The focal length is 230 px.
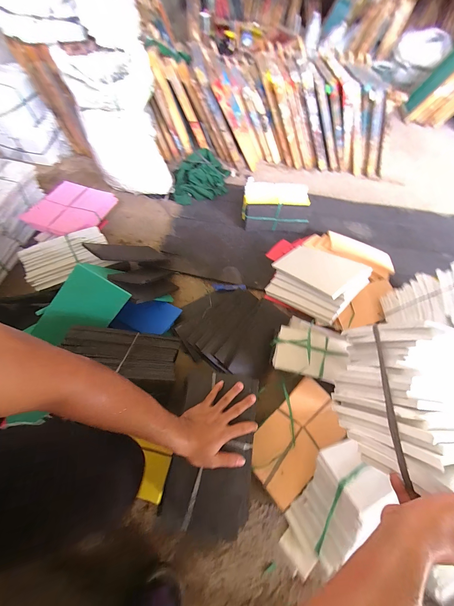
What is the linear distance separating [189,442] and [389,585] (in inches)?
12.36

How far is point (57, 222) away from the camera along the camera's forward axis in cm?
96.9

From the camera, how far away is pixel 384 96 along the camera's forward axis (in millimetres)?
1034

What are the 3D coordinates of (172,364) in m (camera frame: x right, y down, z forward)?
(-0.151, 0.168, 0.641)

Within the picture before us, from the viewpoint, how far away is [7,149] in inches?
47.25

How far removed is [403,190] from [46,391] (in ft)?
6.02

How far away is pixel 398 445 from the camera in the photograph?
0.36 metres

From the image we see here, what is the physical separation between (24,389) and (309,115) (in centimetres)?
151.8

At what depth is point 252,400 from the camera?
1.707 feet

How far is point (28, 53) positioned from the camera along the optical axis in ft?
3.15

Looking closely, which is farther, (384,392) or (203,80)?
(203,80)

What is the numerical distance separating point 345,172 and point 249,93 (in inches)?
28.05

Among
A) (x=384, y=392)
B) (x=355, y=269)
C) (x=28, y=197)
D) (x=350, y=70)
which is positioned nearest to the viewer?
(x=384, y=392)

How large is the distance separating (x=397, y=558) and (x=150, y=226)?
4.017 feet

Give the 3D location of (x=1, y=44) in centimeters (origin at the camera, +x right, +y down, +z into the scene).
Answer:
(-94.6, -108.4, 98.1)

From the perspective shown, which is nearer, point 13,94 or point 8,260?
point 8,260

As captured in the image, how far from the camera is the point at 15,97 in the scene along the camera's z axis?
42.54 inches

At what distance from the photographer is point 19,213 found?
0.95 meters

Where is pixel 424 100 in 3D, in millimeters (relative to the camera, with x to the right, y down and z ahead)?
(1349, -1380, 1591)

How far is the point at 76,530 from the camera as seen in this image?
1.290 feet

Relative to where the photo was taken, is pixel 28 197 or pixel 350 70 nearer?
pixel 28 197

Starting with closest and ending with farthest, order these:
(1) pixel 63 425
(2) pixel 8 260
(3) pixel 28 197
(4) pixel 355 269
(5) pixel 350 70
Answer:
(1) pixel 63 425
(4) pixel 355 269
(2) pixel 8 260
(3) pixel 28 197
(5) pixel 350 70

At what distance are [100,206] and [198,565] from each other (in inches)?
47.62
